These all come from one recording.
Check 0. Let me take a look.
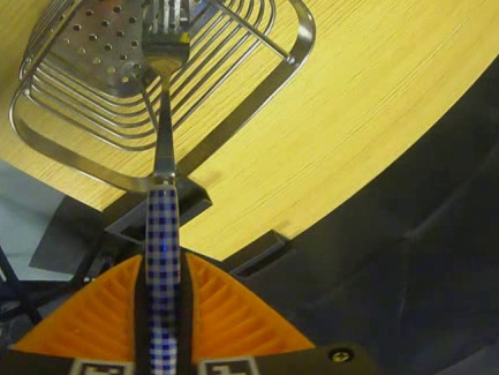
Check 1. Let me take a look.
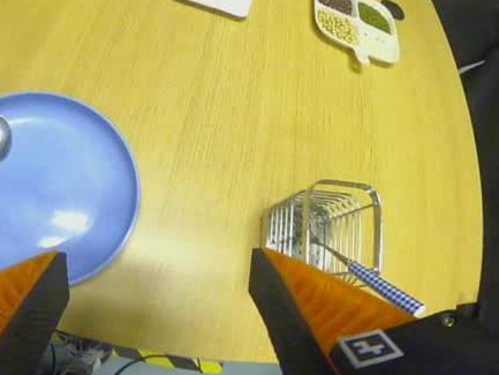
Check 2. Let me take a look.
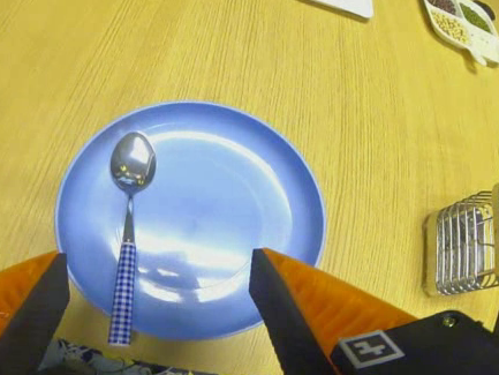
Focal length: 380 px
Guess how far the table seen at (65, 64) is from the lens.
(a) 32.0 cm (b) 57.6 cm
(a) 32.0 cm
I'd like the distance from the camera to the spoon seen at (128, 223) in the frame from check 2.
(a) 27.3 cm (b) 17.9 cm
(a) 27.3 cm
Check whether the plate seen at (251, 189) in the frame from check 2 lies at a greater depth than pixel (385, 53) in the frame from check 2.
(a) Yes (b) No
(b) No
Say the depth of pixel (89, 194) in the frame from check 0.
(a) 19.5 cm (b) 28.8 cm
(b) 28.8 cm
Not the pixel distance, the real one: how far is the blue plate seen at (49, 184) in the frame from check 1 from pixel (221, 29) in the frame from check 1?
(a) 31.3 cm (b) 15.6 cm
(a) 31.3 cm
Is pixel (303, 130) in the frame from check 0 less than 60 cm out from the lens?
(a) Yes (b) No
(a) Yes
